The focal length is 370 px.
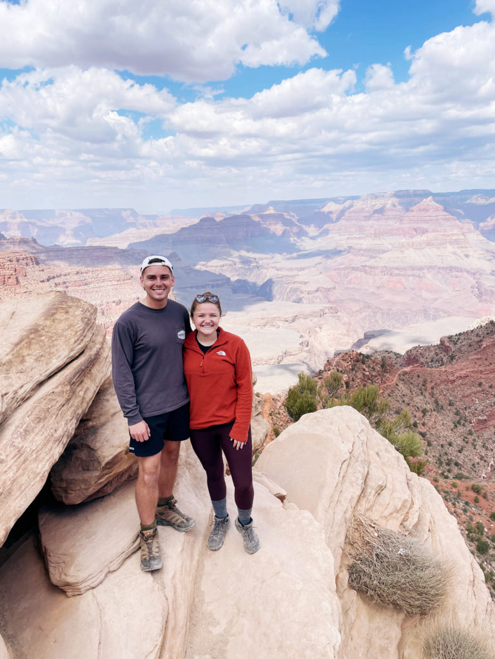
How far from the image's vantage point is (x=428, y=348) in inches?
1743

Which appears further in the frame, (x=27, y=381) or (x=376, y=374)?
(x=376, y=374)

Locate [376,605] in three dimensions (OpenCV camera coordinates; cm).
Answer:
(202, 433, 583)

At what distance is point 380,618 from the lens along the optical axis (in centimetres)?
575

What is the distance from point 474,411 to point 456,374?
3818 mm

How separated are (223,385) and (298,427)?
533 cm

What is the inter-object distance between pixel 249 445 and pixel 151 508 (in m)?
1.28

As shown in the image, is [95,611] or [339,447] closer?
[95,611]

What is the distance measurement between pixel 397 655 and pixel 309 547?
2501mm

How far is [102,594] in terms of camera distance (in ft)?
12.6

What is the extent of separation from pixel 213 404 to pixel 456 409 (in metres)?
31.2

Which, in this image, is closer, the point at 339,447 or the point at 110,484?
the point at 110,484

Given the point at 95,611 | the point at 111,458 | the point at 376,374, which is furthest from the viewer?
the point at 376,374

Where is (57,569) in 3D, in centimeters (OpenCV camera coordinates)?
(-203, 256, 396)

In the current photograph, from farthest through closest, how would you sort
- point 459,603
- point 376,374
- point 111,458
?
1. point 376,374
2. point 459,603
3. point 111,458

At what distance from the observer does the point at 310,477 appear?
722cm

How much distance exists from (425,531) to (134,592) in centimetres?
614

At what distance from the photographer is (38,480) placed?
11.7ft

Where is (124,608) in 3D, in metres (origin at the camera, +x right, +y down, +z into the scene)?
(-1.22, 2.78, 3.70)

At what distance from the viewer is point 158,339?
381cm

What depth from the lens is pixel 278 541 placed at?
484 cm

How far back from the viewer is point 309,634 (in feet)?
12.3

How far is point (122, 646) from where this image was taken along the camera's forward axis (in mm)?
3406
